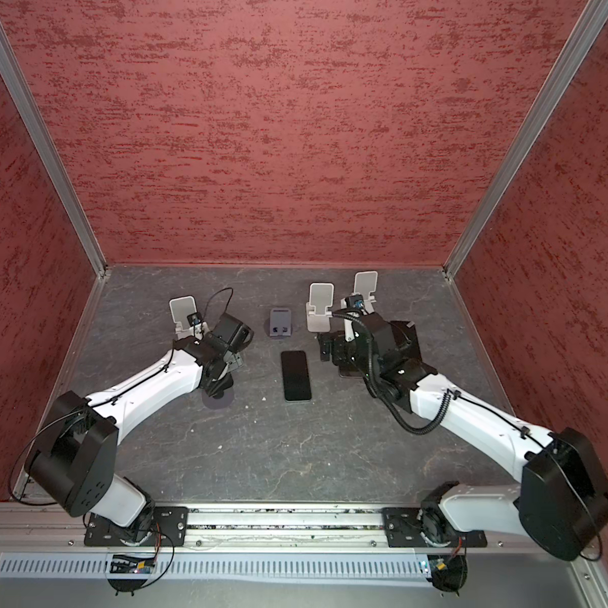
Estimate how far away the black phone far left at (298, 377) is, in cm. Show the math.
Physical size ≈ 12.6 cm
Endpoints: (298, 354), (298, 400)
Size in the image = 400 − 354 = 46 px
Focal length ≈ 370 px
Distance from the camera = focal length × physical size / size in the image = 370 × 12.6 / 46 = 101.3 cm
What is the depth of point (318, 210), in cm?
108.5
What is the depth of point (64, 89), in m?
0.84
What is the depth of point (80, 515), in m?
0.45
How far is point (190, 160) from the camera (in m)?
0.96
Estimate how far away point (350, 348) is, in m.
0.75
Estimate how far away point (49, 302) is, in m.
1.00
